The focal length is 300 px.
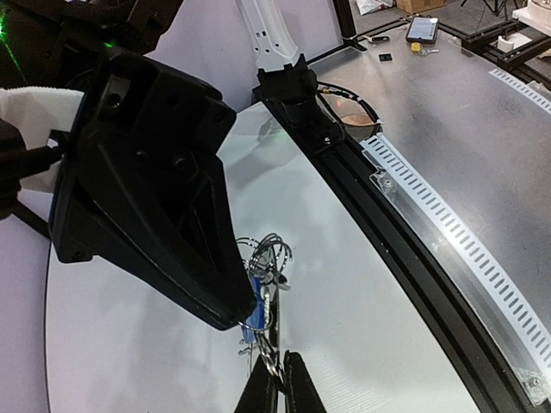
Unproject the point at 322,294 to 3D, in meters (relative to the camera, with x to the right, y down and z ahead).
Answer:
(0.067, 0.113, 0.372)

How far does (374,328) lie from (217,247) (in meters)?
0.29

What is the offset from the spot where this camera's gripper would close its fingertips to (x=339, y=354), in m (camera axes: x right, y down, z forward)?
(0.081, 0.123, 0.229)

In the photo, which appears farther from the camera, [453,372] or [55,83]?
[453,372]

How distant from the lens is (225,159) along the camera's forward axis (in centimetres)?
59.0

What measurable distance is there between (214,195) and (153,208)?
0.04 metres

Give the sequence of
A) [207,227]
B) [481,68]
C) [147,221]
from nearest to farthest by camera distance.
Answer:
[147,221], [207,227], [481,68]

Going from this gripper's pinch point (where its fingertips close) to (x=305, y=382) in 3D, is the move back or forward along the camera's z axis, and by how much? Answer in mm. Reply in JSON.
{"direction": "back", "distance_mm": 22}

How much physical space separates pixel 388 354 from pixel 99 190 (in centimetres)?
33.9

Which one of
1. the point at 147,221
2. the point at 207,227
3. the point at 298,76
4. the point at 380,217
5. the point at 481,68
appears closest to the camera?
the point at 147,221

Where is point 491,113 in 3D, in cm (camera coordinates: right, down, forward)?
(40.7, -17.6, 42.2)

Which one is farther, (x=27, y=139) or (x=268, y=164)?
(x=268, y=164)

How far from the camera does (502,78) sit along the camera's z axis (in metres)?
0.45

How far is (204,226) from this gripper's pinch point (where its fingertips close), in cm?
6.1

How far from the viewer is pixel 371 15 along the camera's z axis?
2351mm

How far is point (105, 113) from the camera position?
10.2 centimetres

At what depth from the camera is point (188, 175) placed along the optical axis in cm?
12.2

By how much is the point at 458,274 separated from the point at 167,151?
0.36 metres

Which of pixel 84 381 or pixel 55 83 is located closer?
pixel 55 83

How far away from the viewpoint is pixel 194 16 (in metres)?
0.52

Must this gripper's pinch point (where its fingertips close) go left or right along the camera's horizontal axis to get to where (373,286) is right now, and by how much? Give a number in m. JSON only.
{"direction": "right", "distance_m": 0.128}

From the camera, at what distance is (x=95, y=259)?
571mm

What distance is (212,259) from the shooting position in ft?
0.36

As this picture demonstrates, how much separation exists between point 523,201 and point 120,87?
0.48 m

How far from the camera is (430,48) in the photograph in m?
0.58

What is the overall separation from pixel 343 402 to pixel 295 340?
0.10 meters

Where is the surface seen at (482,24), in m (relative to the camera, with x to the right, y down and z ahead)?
(1.903, -1.651, 1.819)
